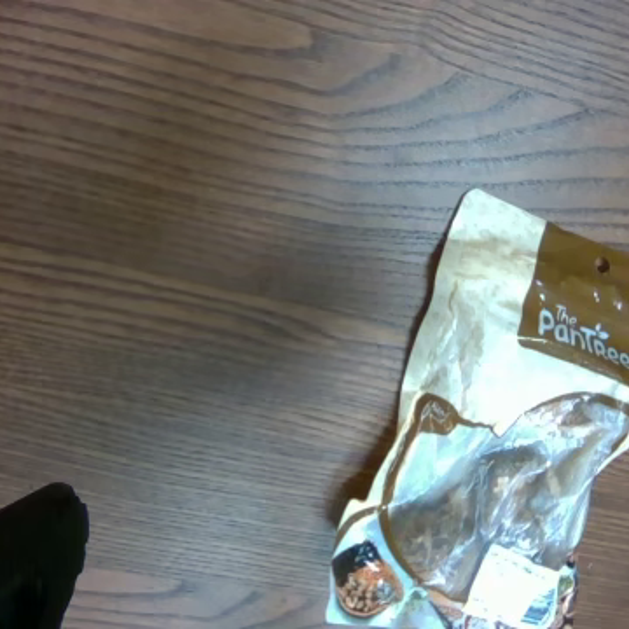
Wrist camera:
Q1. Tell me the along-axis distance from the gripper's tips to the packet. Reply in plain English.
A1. The along-axis distance from the fingertips to the packet works out to 0.166 m.

